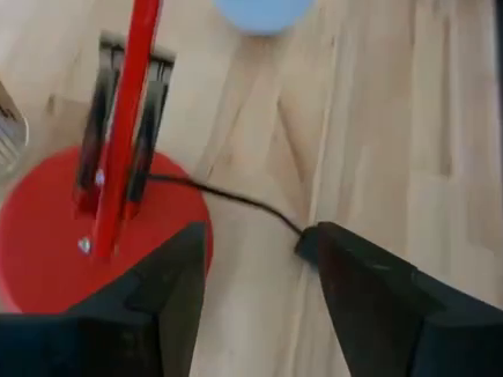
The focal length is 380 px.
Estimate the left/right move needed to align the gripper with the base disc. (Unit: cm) Left: 12.8 centimetres.
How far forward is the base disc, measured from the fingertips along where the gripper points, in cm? 10.7 centimetres.
